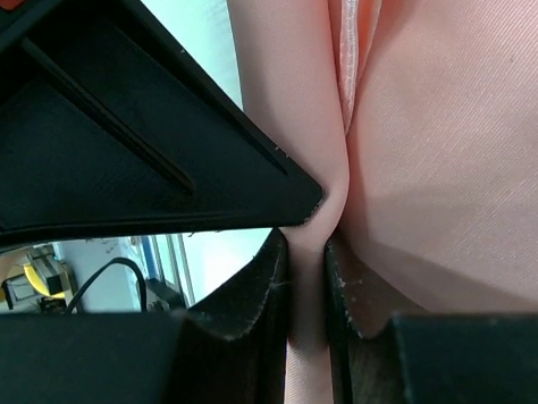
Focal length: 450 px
Q: my fingertips and the cloth at pixel [462, 62], less than 0.2 meters apart?
A: Yes
